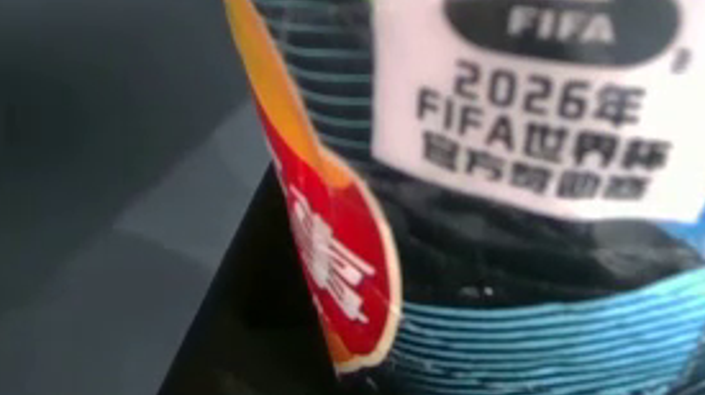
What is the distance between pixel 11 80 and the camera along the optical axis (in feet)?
0.982

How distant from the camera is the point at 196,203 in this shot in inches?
11.37

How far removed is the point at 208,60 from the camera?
32.2cm

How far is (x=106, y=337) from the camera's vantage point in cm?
25.8

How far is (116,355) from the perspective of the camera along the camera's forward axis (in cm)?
25.6

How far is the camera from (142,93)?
0.308 meters
